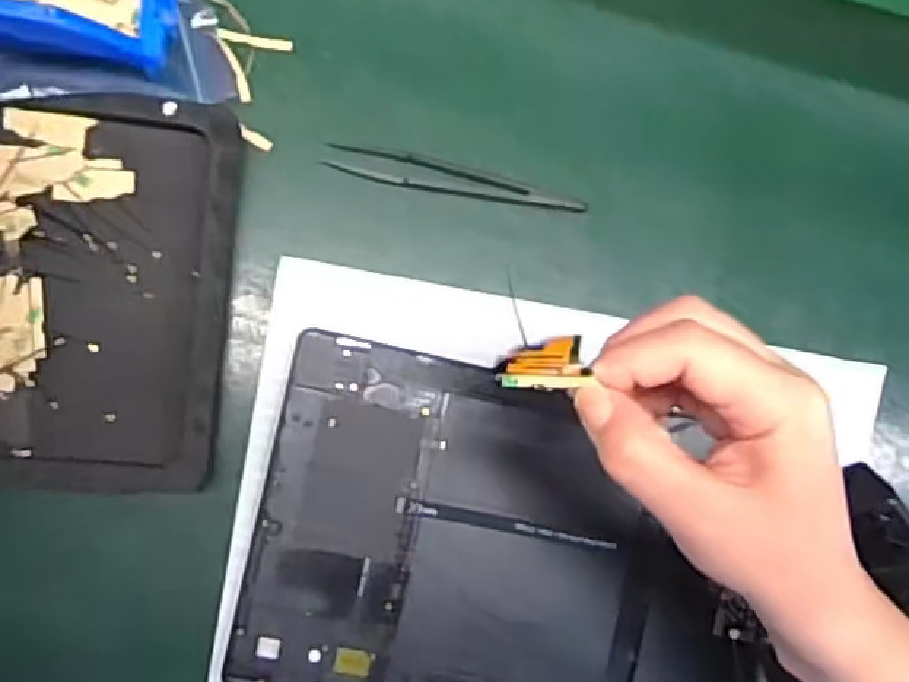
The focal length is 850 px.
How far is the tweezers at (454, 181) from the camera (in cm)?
37.0
